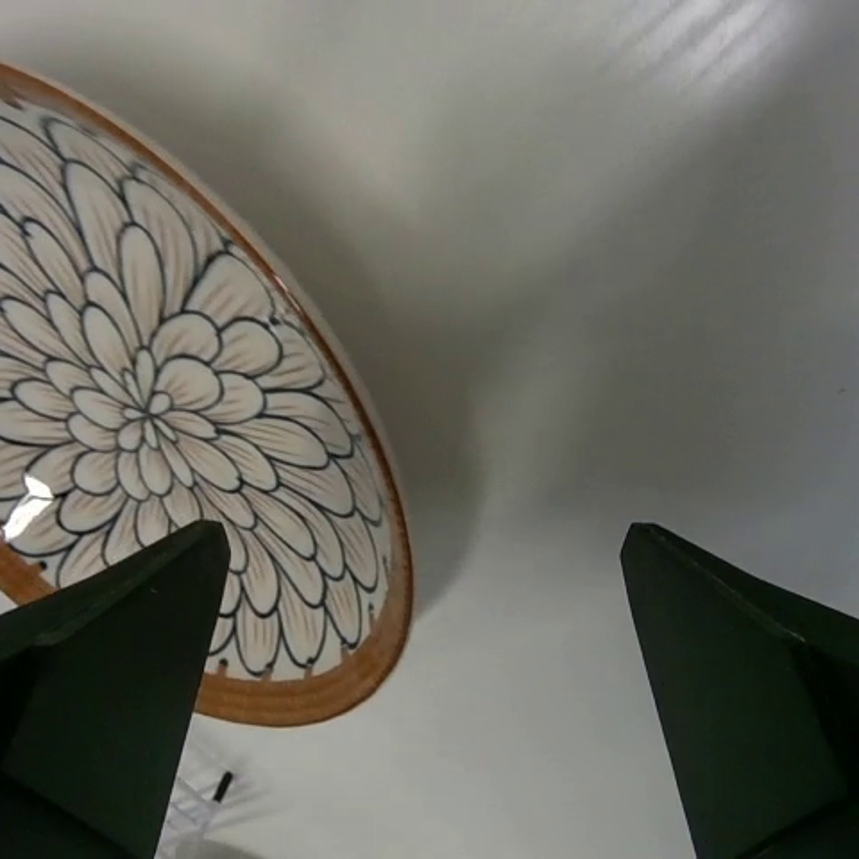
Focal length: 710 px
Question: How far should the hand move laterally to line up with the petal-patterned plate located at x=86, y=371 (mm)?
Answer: left 105

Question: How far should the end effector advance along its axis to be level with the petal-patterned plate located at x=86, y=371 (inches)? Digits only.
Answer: 3.2

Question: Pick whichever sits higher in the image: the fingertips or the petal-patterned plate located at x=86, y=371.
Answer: the petal-patterned plate located at x=86, y=371

